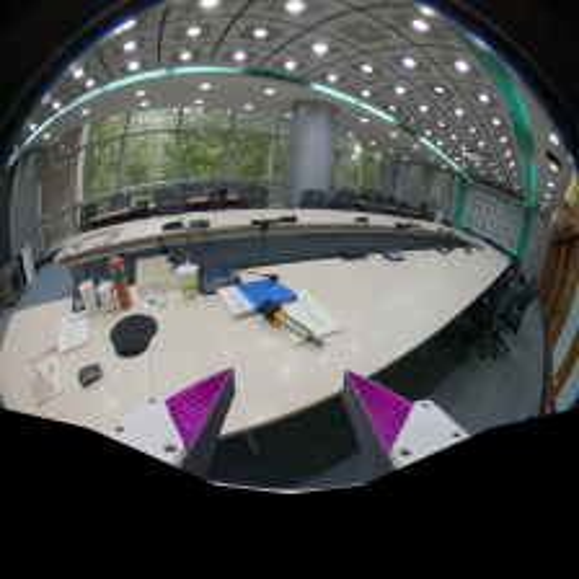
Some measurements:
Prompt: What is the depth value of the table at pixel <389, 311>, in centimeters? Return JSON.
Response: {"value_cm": 98.6}

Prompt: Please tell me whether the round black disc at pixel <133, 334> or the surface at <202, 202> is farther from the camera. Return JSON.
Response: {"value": "surface at <202, 202>"}

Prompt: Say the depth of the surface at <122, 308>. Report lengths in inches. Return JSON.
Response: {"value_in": 30.5}

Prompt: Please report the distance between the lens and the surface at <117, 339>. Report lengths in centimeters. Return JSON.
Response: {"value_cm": 61.9}

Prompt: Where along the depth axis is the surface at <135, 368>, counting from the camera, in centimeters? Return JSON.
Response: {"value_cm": 54.3}

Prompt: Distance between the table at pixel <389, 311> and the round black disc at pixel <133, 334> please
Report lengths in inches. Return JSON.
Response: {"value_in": 42.6}

